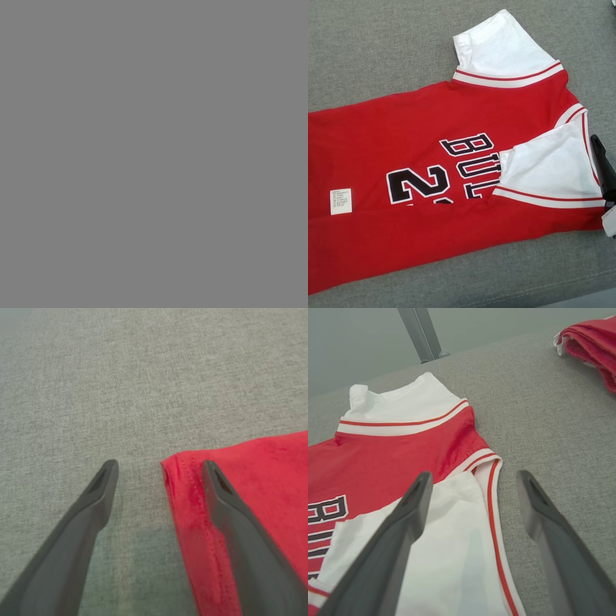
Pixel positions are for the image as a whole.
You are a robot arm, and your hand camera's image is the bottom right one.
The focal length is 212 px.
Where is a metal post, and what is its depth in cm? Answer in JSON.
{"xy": [419, 332], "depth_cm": 55.7}
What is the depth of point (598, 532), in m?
0.139
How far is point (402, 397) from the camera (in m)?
0.273
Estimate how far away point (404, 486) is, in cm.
19.0
